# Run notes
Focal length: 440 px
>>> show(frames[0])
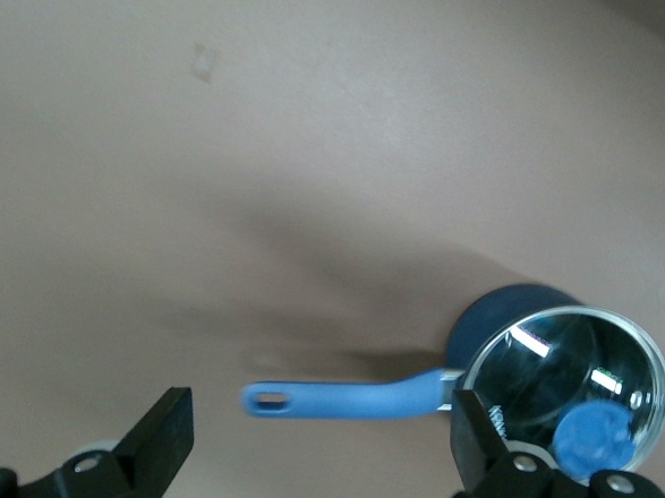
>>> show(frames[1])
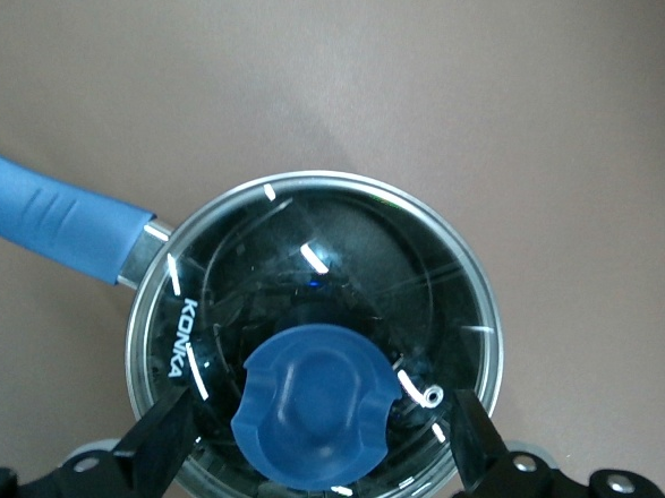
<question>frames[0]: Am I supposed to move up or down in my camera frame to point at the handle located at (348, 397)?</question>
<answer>Down</answer>
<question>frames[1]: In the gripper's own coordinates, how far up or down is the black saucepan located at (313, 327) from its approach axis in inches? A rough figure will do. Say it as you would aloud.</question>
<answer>Up one inch</answer>
